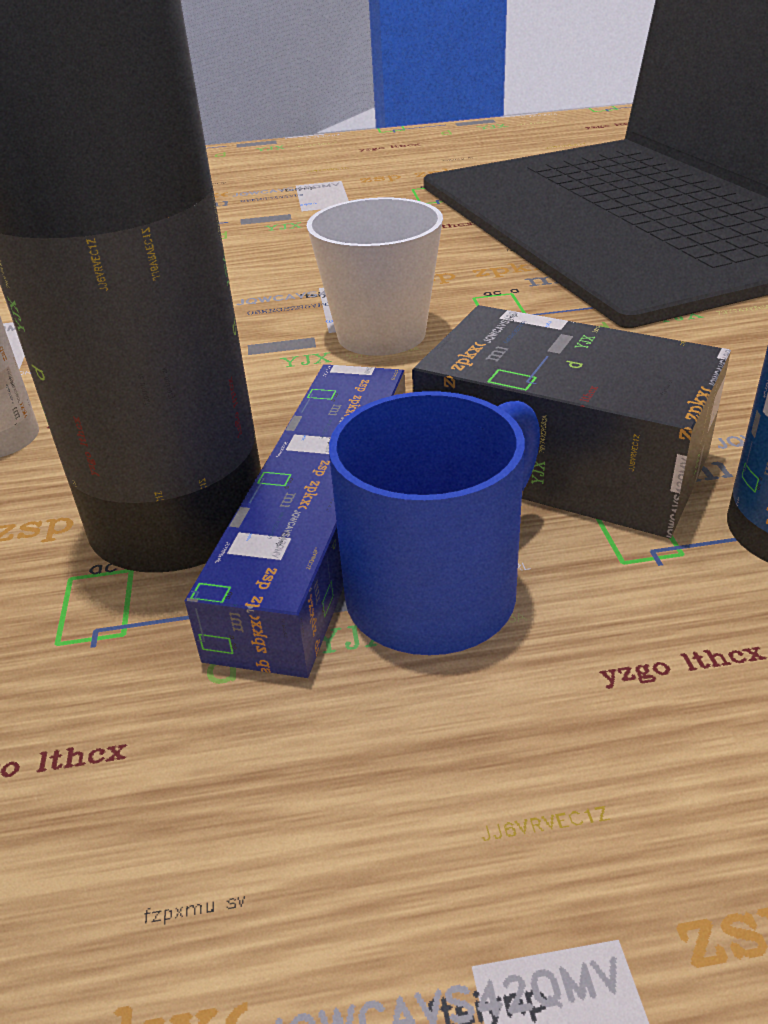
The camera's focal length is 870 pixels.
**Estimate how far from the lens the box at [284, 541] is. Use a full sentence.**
The depth of the box at [284, 541] is 35.0 centimetres.

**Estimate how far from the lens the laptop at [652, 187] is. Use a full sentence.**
The depth of the laptop at [652, 187] is 72.9 centimetres.

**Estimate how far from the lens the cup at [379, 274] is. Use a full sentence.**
The depth of the cup at [379, 274] is 50.4 centimetres.

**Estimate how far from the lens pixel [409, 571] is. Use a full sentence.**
The depth of pixel [409, 571] is 31.9 centimetres.

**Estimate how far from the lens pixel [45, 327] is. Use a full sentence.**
The depth of pixel [45, 327] is 32.3 centimetres.

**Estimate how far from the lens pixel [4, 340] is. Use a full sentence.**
The depth of pixel [4, 340] is 45.7 centimetres.

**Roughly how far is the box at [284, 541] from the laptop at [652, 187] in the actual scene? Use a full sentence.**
distance from the box at [284, 541] to the laptop at [652, 187] is roughly 54.5 centimetres

